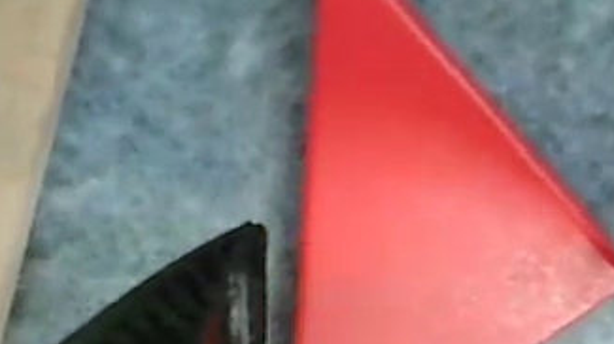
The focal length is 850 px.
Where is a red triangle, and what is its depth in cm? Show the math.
Position in the image: (448, 252)
Edge pixels: (305, 211), (603, 230)
Apparent size = √((603 − 305)² + (230 − 211)²) = 299 px
Actual size ≈ 4.3 cm
Depth = focal length × actual size ÷ apparent size = 850 × 4.3 ÷ 299 = 12.2 cm
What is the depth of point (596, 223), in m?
0.124
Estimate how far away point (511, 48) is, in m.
0.120
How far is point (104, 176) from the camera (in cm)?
12.9
